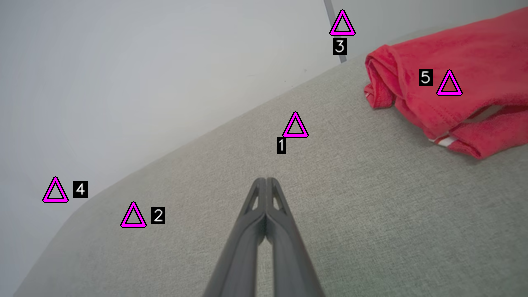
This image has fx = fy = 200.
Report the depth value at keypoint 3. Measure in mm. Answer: around 580 millimetres
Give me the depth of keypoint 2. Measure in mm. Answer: around 342 millimetres
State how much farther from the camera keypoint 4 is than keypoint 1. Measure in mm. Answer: around 419 millimetres
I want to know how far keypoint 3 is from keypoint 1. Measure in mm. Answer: around 465 millimetres
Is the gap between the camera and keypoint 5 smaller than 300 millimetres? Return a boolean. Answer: true
